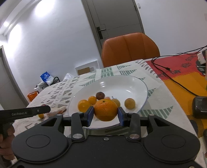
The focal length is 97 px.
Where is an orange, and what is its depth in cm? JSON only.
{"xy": [106, 110], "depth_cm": 11.8}
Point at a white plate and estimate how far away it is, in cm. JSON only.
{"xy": [129, 85], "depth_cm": 27.5}
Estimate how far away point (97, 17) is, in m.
1.352
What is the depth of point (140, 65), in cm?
41.3
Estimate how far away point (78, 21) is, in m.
1.377
